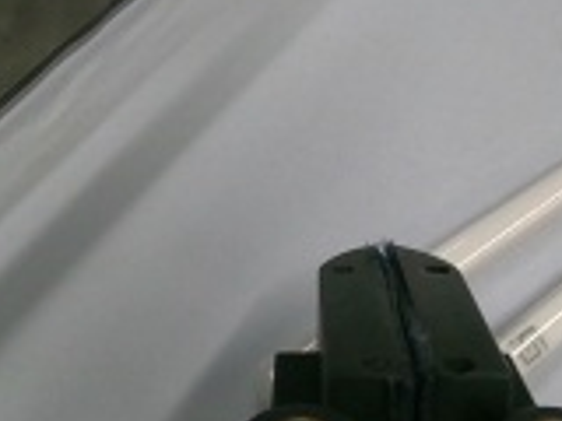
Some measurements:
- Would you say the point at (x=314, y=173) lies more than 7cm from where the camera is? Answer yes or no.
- Yes.
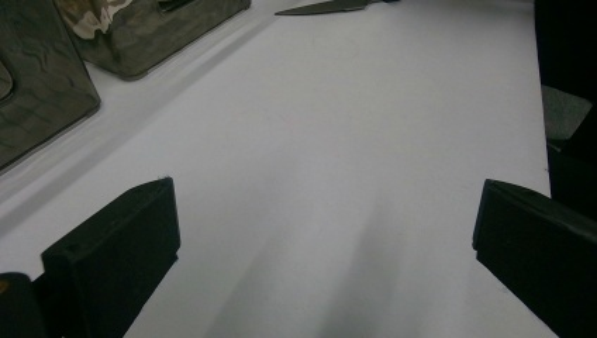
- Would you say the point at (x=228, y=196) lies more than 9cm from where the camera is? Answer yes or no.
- Yes.
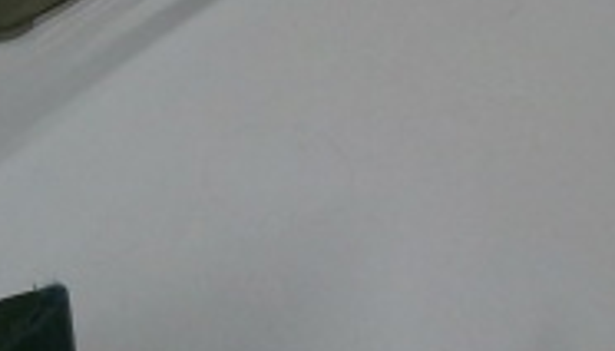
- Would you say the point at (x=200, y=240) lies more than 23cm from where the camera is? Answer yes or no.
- No.
